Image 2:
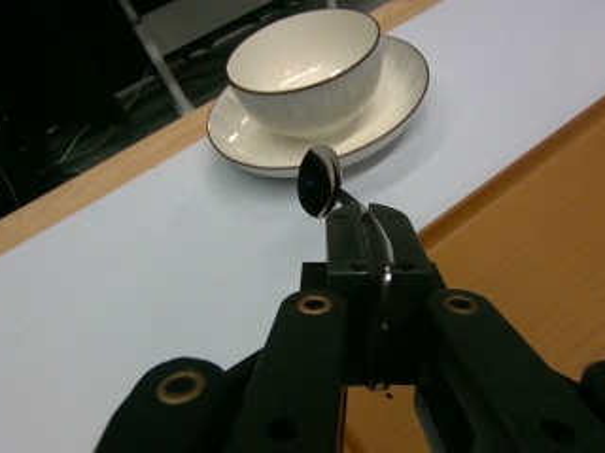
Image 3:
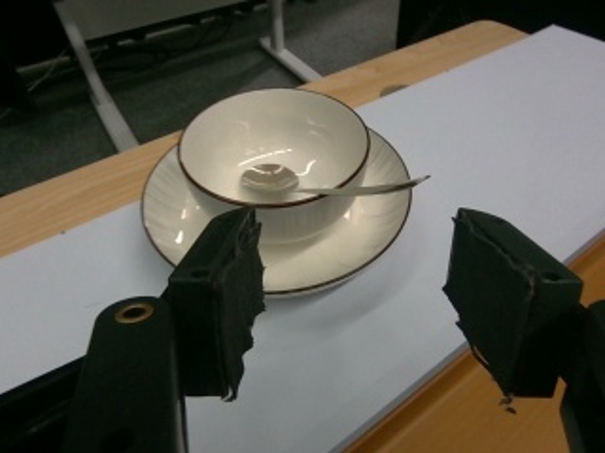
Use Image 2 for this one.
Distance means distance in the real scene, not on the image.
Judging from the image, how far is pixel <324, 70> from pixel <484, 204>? It's about 0.178 m.
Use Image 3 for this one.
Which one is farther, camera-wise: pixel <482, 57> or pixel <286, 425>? Looks like pixel <482, 57>.
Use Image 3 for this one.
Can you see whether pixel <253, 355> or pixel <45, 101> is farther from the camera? The more distant is pixel <45, 101>.
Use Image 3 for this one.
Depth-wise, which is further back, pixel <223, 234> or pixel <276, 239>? Pixel <276, 239>, it's more distant.
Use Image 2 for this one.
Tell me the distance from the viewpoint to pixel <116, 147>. It's 1.753 m away.
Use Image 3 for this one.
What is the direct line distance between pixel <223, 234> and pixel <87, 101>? They're about 1.846 m apart.
